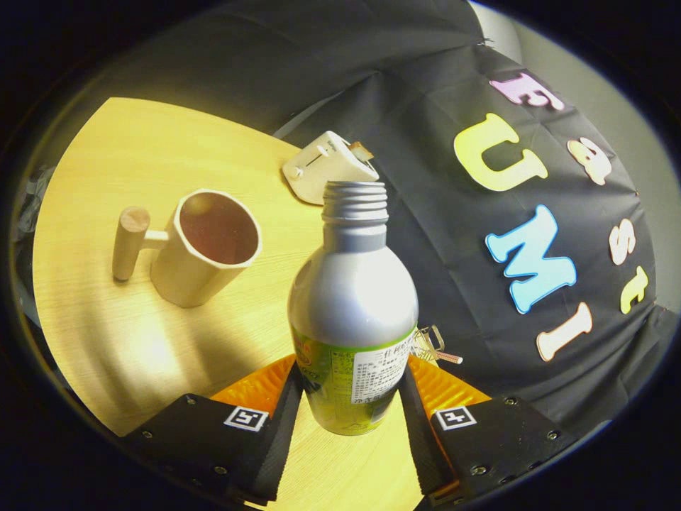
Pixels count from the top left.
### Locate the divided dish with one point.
Can't see any divided dish.

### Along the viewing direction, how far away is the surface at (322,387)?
0.100 m.

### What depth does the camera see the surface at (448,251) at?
0.699 m.

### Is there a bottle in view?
Yes.

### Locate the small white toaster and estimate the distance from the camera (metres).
(328,167), 0.452 m

